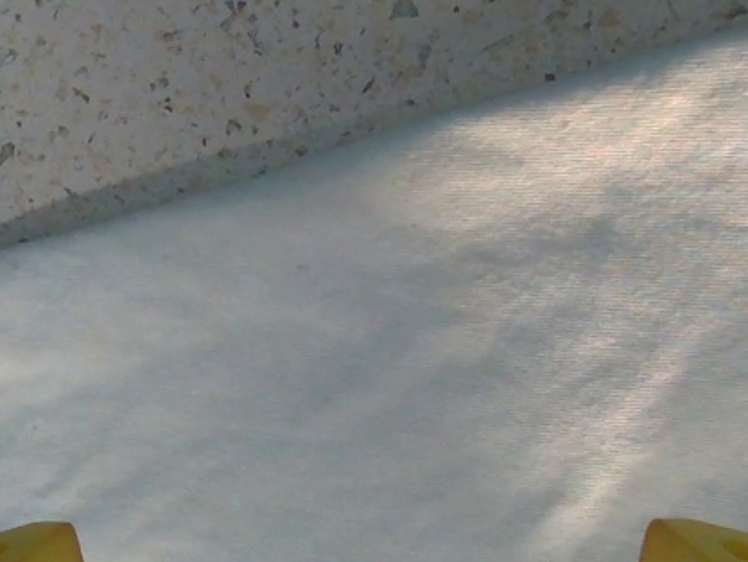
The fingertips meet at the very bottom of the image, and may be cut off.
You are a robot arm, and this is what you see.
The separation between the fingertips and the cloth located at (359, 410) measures 6.1 cm.
